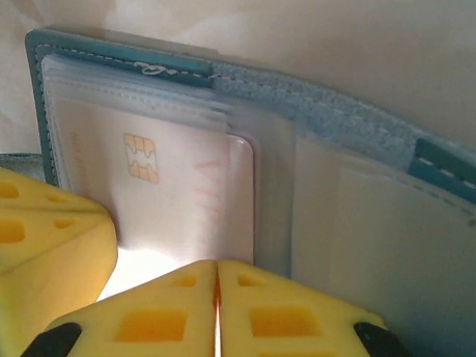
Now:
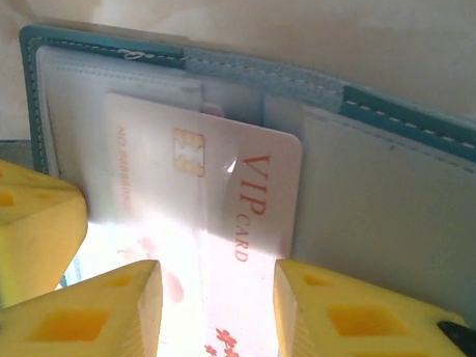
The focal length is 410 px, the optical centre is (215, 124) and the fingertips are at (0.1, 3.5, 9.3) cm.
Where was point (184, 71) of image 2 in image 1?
[212, 91]
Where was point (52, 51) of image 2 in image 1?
[60, 61]
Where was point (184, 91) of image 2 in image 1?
[209, 116]
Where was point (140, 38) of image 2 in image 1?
[161, 50]
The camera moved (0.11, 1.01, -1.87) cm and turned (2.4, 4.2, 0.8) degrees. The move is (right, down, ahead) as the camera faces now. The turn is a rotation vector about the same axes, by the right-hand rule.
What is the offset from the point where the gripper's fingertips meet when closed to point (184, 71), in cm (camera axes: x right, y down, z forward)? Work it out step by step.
In image 1: (212, 91)
Lens distortion: small
Corrected for the turn = (212, 91) rotated by (-2.4, -4.2, -0.8) degrees = (182, 108)
Disparity in y = 108 - 71 = 37 px
Pixels from centre = 108 - 124 = -16 px
Depth = (focal length × move down - pixels from centre × move ahead) / disparity = (410 × 1.01 - (-16) × (-1.87)) / 37 = (414.1 - 29.92) / 37 = 384.18 / 37 = 10.4 cm
Right of the camera = (x - centre x) × depth / focal length = (184 - 215) × 10.4 / 410 = -0.8 cm
Down from the camera = (y - centre y) × depth / focal length = (71 - 124) × 10.4 / 410 = -1.3 cm
Offset = (right, down, depth) - fingertips = (-0.8, -1.3, 10.4) - (0.1, 3.5, 9.3) = (-0.9, -4.8, 1.1) cm
Between the fingers? no
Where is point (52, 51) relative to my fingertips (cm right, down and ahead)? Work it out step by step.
In image 1: (60, 61)
Lens distortion: small
Corrected for the turn = (60, 61) rotated by (-2.4, -4.2, -0.8) degrees = (25, 79)
Disparity in y = 79 - 51 = 28 px
Pixels from centre = 79 - 124 = -45 px
Depth = (focal length × move down - pixels from centre × move ahead) / disparity = (410 × 1.01 - (-45) × (-1.87)) / 28 = (414.1 - 84.15) / 28 = 329.95 / 28 = 11.8 cm
Right of the camera = (x - centre x) × depth / focal length = (52 - 215) × 11.8 / 410 = -4.7 cm
Down from the camera = (y - centre y) × depth / focal length = (51 - 124) × 11.8 / 410 = -2.1 cm
Offset = (right, down, depth) - fingertips = (-4.7, -2.1, 11.8) - (0.1, 3.5, 9.3) = (-4.8, -5.6, 2.5) cm
Between the fingers? no
